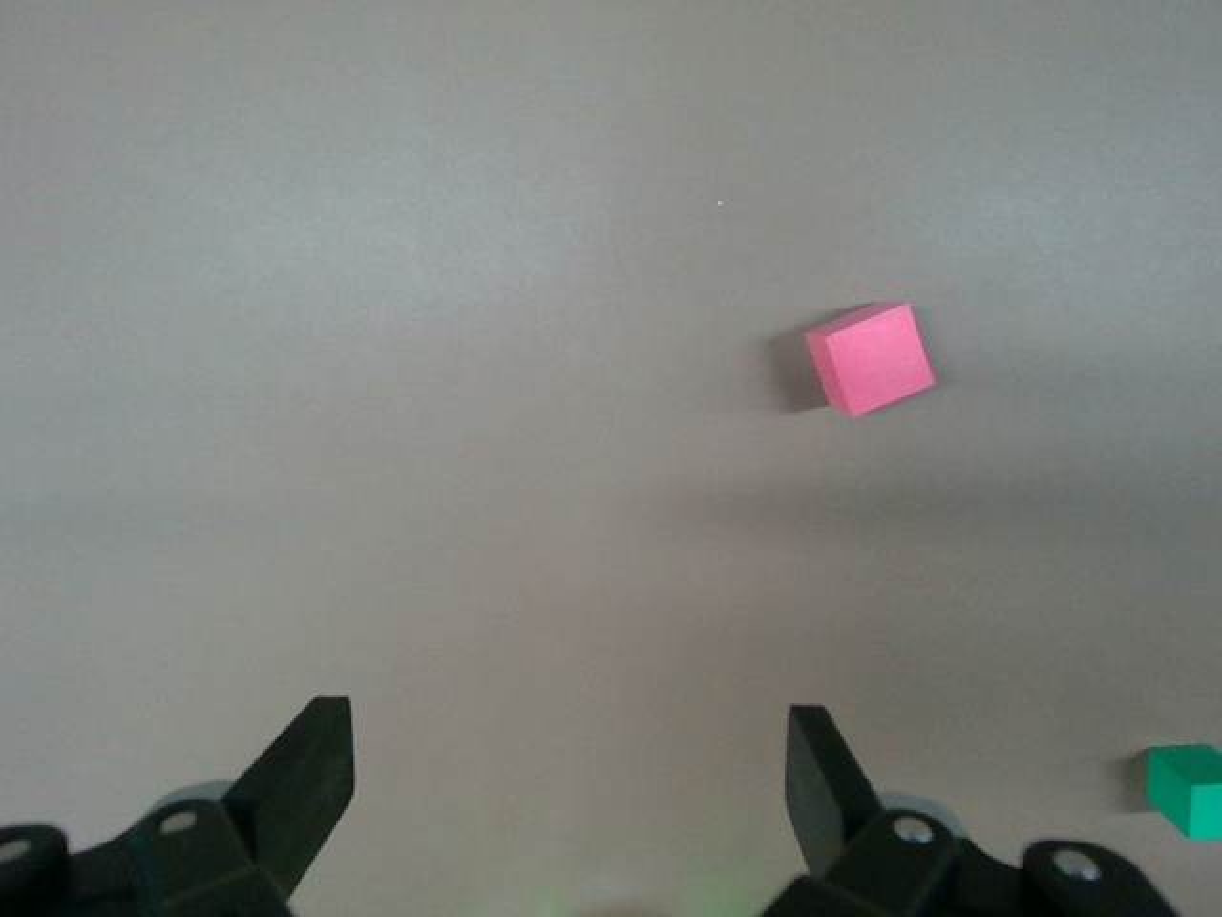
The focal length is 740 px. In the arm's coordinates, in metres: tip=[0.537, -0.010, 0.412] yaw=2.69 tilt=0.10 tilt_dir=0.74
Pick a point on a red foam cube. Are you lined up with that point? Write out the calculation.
Red foam cube: pixel (871, 362)
Where the gripper would land: (624, 450)
Error right in the picture ≈ 0.168 m
Error up in the picture ≈ 0.068 m
Picture right, in the arm's axes = (cos(yaw), sin(yaw)) = (cos(2.69), sin(2.69)) = (-0.900, 0.436)
Picture up, in the arm's axes = (-sin(yaw), cos(yaw)) = (-0.436, -0.900)
Move = error right × picture right + error up × picture up = 0.168 × (-0.900, 0.436) + 0.068 × (-0.436, -0.900) = (-0.181, 0.012) m
New position = tip + move = (0.537, -0.010) + (-0.181, 0.012) = (0.356, 0.002) m
Length of the move = √((-0.181)² + 0.012²) = 0.181 m
Lined up (within 0.02 m)? 0.181 ≥ 0.02, so no
